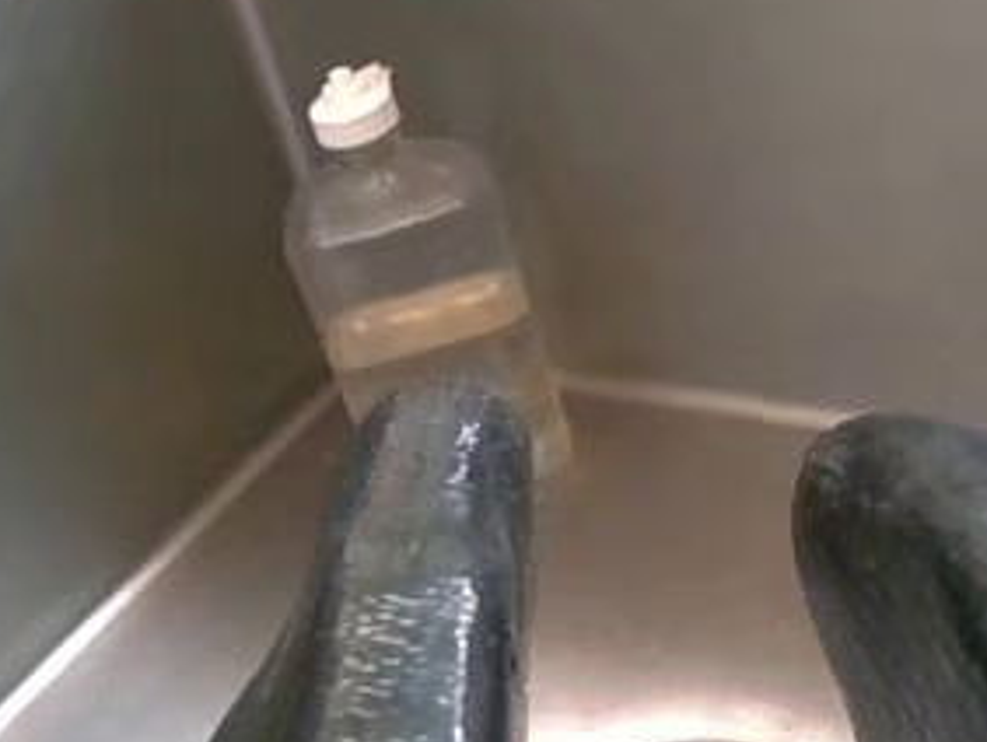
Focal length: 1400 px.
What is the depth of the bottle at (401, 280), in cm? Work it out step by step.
Physical size: about 7.4 cm
Edge pixels: (310, 307), (512, 249)
Apparent size = sqrt((512 - 310)^2 + (307 - 249)^2) = 210 px
Distance from the camera = focal length * physical size / apparent size = 1400 * 7.4 / 210 = 49.3 cm
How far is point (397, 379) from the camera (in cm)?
50.2
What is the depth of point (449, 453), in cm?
8.0
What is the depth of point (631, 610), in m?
0.47
